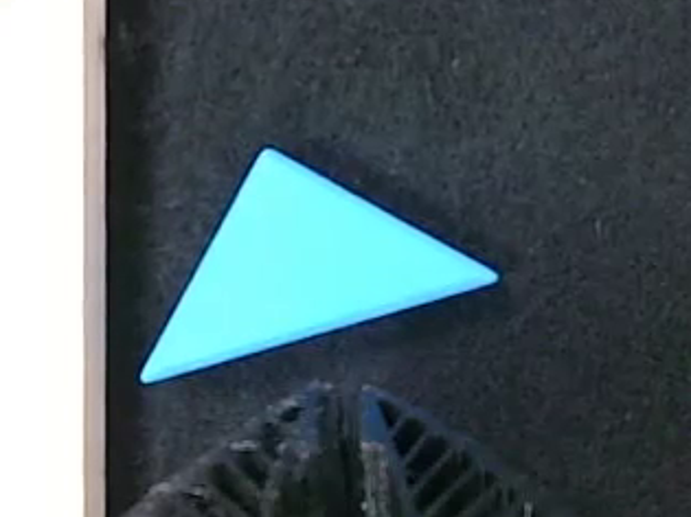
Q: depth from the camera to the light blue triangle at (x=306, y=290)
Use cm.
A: 12.7 cm
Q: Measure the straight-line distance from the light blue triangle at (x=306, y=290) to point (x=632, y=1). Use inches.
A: 2.3 in
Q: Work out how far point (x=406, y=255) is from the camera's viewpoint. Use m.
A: 0.126 m
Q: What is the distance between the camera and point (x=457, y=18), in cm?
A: 13.3 cm
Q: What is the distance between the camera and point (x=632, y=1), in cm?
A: 13.1 cm
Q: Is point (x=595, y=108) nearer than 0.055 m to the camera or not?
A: no
